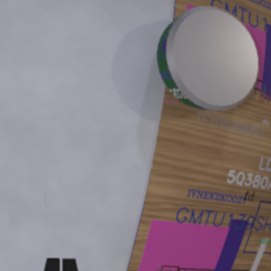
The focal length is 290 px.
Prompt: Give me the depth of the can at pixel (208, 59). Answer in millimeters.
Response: 220 millimeters

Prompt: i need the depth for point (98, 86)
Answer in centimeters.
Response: 24.2 centimeters

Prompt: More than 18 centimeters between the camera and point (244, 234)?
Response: Yes

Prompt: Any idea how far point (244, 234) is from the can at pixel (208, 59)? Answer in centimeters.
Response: 18.6 centimeters

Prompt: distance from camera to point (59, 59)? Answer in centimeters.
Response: 23.2 centimeters

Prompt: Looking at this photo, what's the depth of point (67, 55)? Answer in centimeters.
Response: 23.3 centimeters

